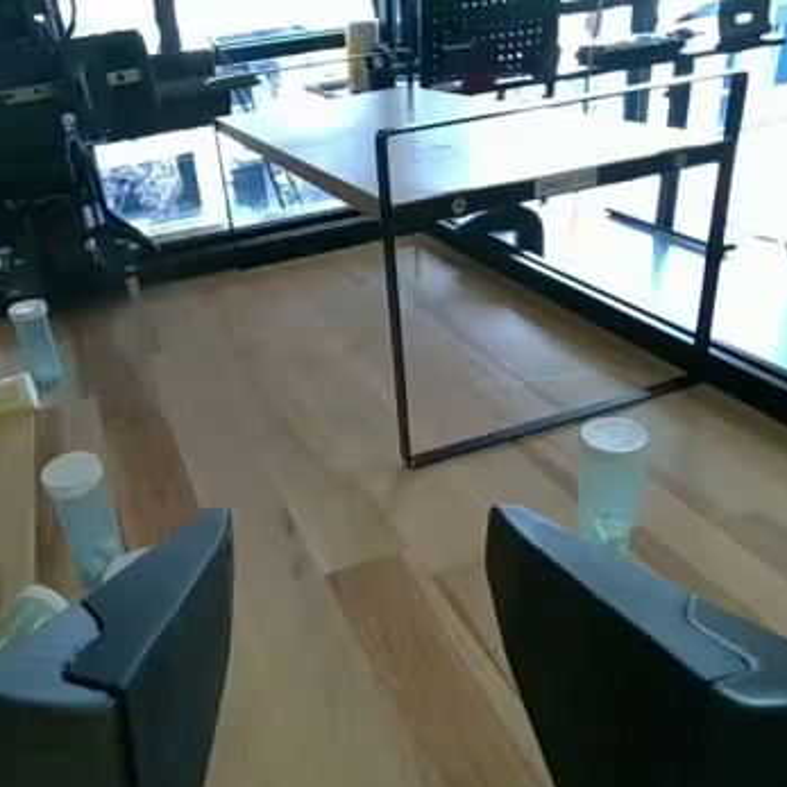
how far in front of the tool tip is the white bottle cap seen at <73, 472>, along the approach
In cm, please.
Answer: 20.5 cm
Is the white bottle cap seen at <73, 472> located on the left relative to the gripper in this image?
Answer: yes
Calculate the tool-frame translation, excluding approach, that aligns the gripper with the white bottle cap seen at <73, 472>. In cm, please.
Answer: 11.5 cm left, 8.8 cm down
